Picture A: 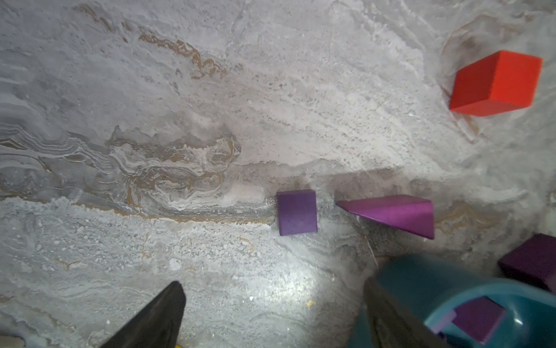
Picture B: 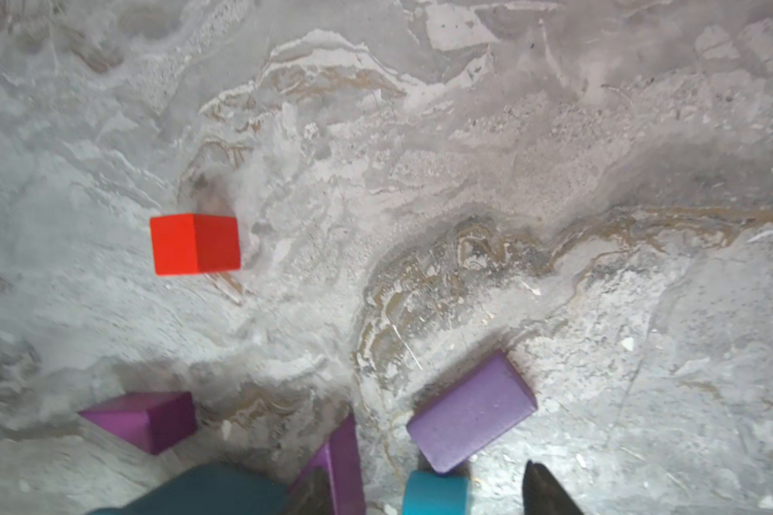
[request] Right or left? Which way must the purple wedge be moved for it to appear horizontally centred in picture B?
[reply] right
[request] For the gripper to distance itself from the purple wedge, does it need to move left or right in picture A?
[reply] left
